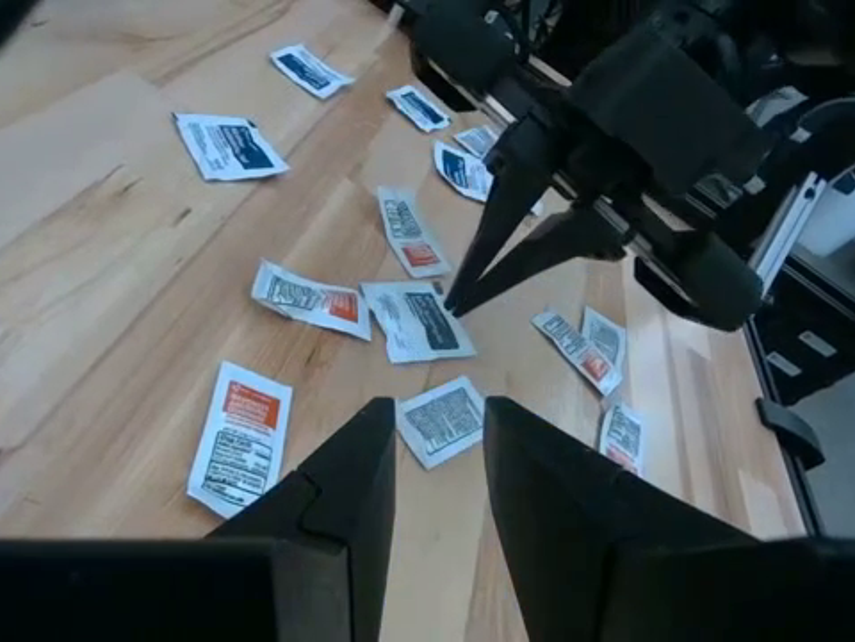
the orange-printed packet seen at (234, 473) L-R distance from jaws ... 7 centimeters to the left
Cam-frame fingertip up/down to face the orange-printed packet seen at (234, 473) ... down
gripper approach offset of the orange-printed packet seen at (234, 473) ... 8 centimeters
